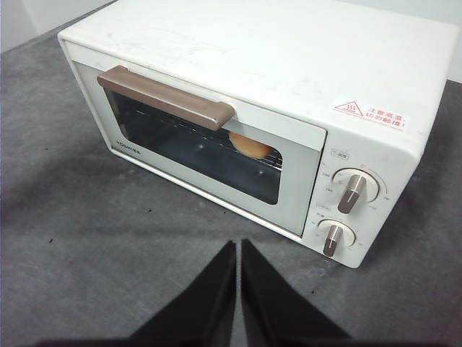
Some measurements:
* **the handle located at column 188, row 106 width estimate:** 23 mm
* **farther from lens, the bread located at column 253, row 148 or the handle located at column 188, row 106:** The bread
